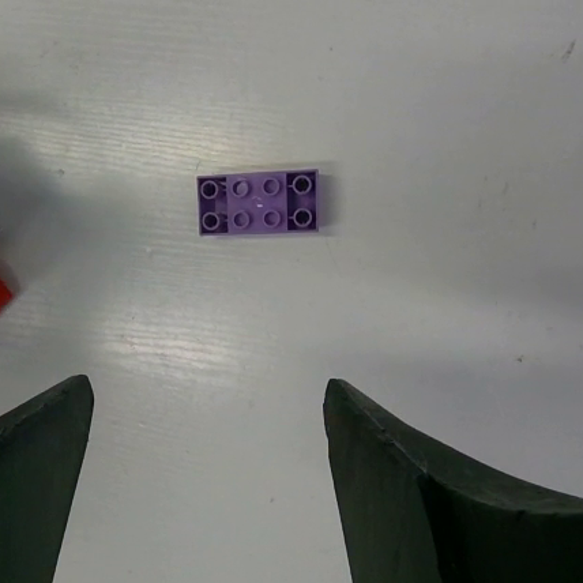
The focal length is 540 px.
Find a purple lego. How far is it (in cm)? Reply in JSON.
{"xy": [251, 203], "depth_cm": 27.9}
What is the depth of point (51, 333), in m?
0.340
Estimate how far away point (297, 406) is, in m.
0.314
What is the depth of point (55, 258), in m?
0.329
